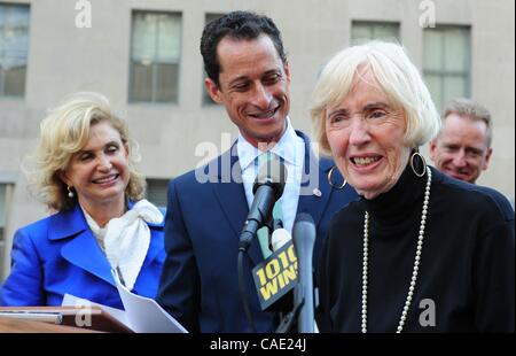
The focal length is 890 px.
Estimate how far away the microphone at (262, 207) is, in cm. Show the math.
Edges: (271, 153), (246, 251)
Real size across the view ≈ 27.8 cm
Size in the image = √((271 - 246)² + (251 - 153)²) = 101 px
Distance from the camera = focal length · real size / size in the image = 890 · 27.8 / 101 = 245.0 cm
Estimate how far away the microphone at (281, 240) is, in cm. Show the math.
Edges: (276, 229), (275, 251)
Real size across the view ≈ 5.8 cm
Size in the image = √((276 - 275)² + (251 - 229)²) = 22 px
Distance from the camera = focal length · real size / size in the image = 890 · 5.8 / 22 = 234.6 cm
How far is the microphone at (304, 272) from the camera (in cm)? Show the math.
Edges: (303, 213), (305, 332)
Real size across the view ≈ 28.3 cm
Size in the image = √((305 - 303)² + (332 - 213)²) = 119 px
Distance from the camera = focal length · real size / size in the image = 890 · 28.3 / 119 = 211.7 cm
